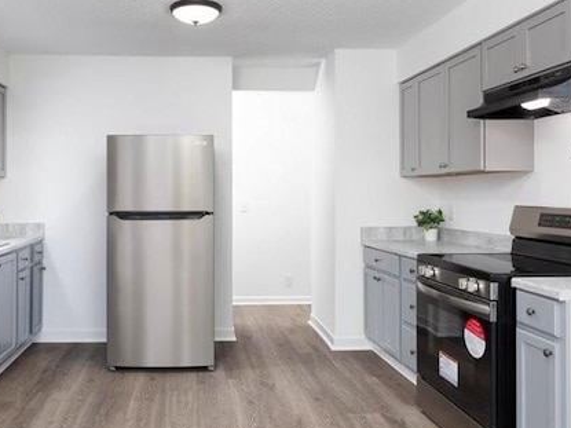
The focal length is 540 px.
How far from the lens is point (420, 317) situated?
316cm

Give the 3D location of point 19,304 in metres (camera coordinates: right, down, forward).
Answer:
(-1.92, 0.66, 3.71)

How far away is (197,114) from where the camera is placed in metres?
4.48

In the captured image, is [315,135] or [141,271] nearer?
[141,271]

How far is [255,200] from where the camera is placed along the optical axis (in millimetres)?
6209

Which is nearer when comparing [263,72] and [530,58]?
[530,58]

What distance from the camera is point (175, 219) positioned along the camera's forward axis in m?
3.73

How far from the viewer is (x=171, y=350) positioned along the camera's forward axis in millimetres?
3726

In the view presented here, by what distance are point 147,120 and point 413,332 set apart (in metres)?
2.65

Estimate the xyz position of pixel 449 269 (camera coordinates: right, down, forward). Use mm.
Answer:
(814, 276, 2825)

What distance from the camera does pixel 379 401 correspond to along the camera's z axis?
3.34 metres

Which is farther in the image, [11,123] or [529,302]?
[11,123]

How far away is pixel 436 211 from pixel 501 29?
5.60 feet

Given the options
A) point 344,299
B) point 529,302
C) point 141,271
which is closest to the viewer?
point 529,302

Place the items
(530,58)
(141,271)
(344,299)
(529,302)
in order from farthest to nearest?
(344,299), (141,271), (530,58), (529,302)

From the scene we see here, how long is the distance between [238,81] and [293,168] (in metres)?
1.65

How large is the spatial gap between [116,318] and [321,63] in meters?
2.81

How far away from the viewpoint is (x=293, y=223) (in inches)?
247

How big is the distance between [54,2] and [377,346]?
3.30m

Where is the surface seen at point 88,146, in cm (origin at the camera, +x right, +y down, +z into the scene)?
(-166, -57, 436)

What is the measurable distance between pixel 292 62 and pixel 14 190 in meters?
2.64

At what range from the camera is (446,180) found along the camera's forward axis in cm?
441

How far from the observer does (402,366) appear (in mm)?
3830
